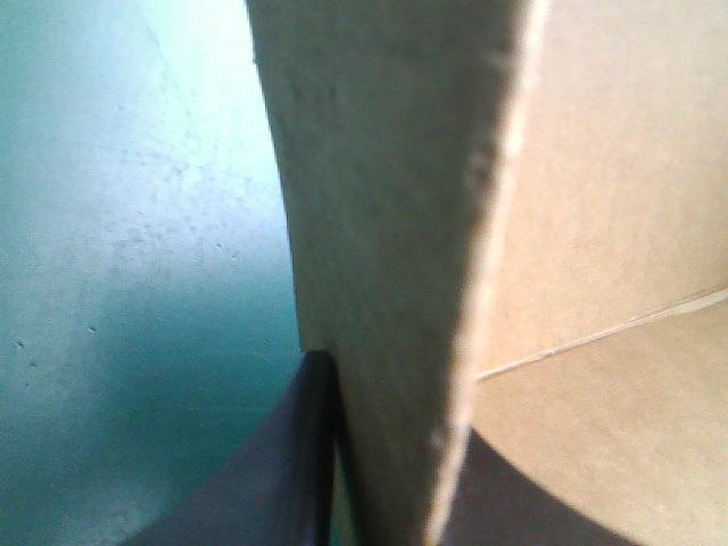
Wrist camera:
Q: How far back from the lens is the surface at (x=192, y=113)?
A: 13.4 inches.
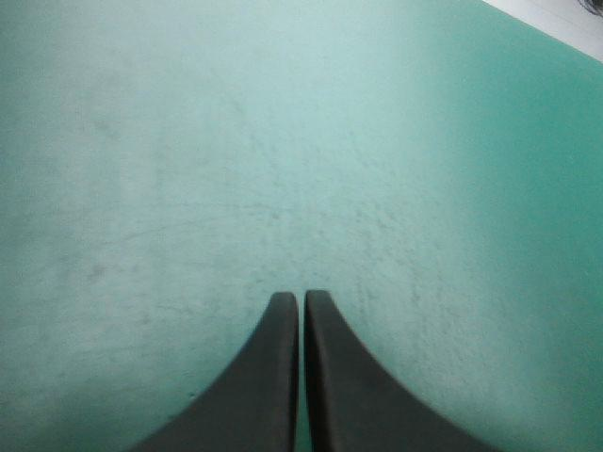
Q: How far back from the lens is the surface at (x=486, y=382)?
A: 14.0 inches.
